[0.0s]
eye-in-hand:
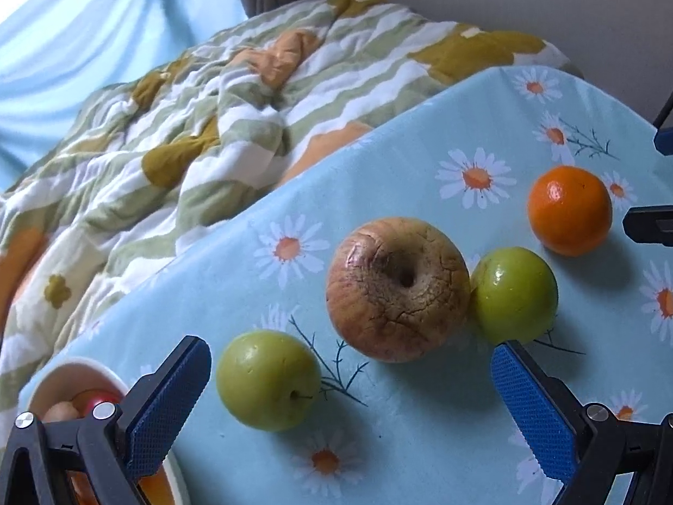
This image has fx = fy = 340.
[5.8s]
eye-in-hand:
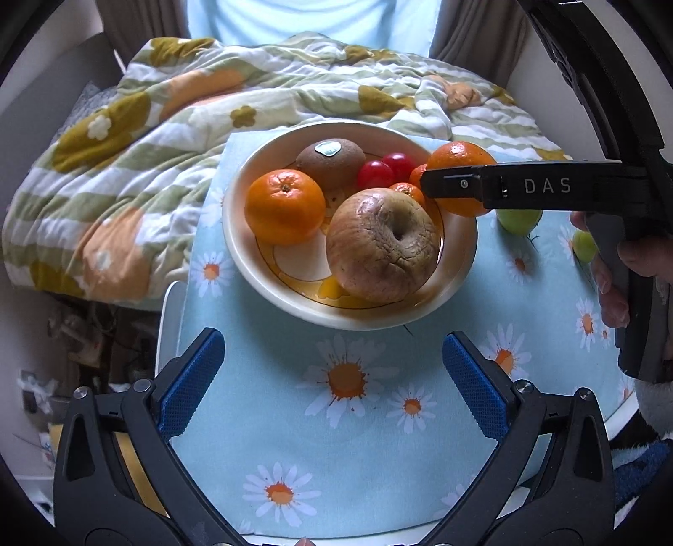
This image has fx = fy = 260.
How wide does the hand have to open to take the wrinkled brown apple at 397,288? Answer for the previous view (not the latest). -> 6.9 centimetres.
